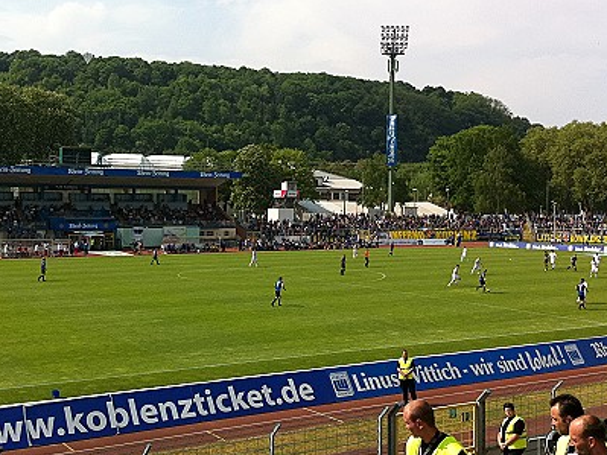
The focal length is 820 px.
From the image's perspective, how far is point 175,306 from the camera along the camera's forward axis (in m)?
36.9

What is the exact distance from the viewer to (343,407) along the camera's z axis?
1784 cm

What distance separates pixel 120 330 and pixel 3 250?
4049cm

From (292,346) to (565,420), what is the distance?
21184 millimetres

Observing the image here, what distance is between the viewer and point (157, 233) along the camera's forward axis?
260ft

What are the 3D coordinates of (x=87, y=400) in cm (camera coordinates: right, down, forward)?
(-389, 312, 1477)

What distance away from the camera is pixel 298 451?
44.8 feet

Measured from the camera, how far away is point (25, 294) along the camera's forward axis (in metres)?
41.0

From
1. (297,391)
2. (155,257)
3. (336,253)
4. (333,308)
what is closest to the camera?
(297,391)

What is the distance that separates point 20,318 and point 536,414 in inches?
928

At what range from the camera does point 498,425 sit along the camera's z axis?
15.3 m

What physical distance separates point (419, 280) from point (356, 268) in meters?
8.12

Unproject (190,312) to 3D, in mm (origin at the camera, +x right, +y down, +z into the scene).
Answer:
(-4823, 3645, 35051)

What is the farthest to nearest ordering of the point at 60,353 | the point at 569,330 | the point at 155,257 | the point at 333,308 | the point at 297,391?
the point at 155,257, the point at 333,308, the point at 569,330, the point at 60,353, the point at 297,391

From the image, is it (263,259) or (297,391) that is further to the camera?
(263,259)

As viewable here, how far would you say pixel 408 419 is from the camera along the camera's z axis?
5.65m

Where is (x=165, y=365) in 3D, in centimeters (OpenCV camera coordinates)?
(-413, 412, 2444)

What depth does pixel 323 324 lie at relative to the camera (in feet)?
106

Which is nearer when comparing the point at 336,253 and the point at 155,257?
the point at 155,257

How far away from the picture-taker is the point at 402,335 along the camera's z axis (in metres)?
29.9

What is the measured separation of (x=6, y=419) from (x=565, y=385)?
1043 centimetres

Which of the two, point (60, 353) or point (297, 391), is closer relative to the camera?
point (297, 391)

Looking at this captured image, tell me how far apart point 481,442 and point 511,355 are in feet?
26.1
